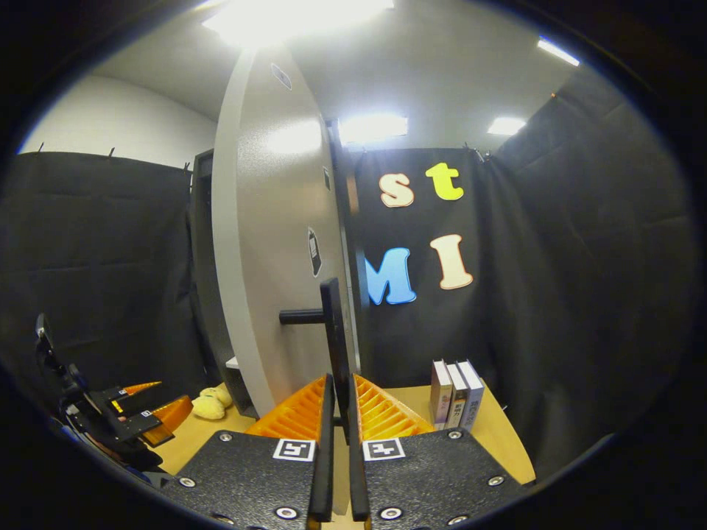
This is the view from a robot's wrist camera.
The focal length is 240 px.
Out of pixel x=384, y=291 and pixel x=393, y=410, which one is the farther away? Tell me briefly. Pixel x=384, y=291, I'd say.
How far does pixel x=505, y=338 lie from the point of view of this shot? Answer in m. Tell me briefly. Approximately 0.799 m.
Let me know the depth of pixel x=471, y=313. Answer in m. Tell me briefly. Somewhere near 0.944 m.
